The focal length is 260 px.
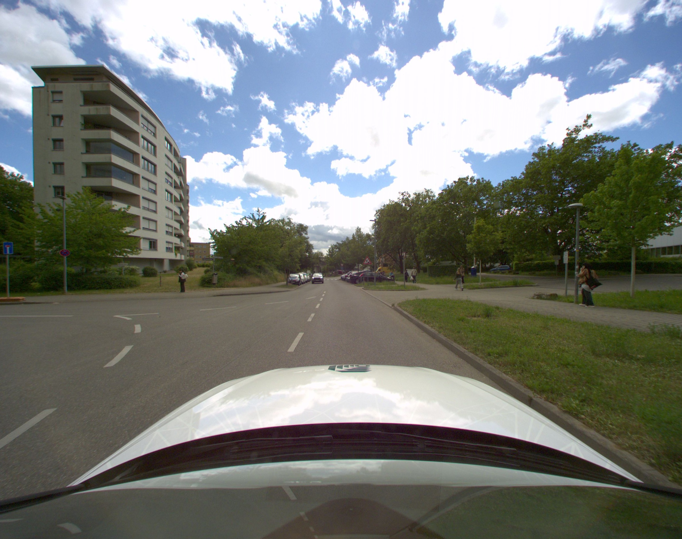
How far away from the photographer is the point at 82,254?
16790 mm

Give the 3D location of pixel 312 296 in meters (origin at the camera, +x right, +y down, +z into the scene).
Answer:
(-2.09, 1.77, 15.99)

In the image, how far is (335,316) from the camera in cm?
862

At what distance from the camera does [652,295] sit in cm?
1077

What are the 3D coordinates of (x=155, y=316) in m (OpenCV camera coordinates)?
(-6.97, 1.75, 9.34)

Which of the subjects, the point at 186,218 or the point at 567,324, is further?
the point at 186,218

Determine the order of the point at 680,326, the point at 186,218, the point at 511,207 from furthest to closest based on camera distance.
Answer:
the point at 186,218 > the point at 511,207 > the point at 680,326

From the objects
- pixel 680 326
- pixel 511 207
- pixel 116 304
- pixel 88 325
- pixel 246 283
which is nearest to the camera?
pixel 680 326

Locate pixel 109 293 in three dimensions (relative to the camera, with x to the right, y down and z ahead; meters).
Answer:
(-15.61, 1.64, 16.82)

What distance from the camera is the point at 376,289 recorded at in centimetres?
2044

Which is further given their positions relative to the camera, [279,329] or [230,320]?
[230,320]

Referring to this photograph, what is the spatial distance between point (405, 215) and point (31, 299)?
48950 mm

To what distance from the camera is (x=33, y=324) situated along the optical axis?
8051 millimetres

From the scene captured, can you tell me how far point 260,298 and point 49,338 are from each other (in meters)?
9.71

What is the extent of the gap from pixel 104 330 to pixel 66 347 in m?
1.66

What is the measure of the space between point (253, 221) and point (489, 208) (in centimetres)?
3109

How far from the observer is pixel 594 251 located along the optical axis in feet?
75.1

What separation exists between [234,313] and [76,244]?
52.4 feet

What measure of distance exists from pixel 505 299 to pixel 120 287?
80.9ft

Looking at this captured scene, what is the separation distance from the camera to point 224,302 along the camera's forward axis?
13618 millimetres

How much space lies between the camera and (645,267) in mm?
25861

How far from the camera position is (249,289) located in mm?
21533

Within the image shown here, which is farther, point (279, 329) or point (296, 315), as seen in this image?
point (296, 315)
